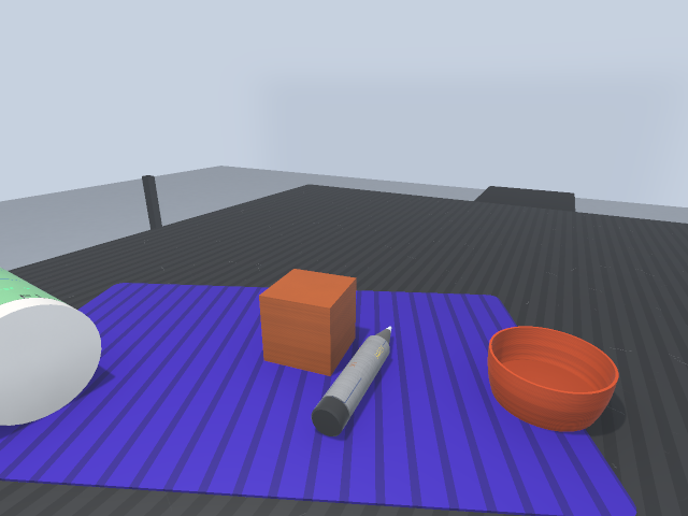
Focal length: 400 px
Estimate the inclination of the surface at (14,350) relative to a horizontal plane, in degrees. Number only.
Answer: 90
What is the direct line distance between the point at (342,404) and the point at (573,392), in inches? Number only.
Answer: 5
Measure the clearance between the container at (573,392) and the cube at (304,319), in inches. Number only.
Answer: 4
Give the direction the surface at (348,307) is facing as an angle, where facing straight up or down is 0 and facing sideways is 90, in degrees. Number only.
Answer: 90
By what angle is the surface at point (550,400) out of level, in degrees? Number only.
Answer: 87
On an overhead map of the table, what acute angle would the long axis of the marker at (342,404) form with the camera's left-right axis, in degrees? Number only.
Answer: 66
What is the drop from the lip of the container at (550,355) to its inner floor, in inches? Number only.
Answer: 1
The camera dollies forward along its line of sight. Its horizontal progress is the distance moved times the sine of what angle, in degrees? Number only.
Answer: 70
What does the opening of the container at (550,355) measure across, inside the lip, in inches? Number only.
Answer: 3
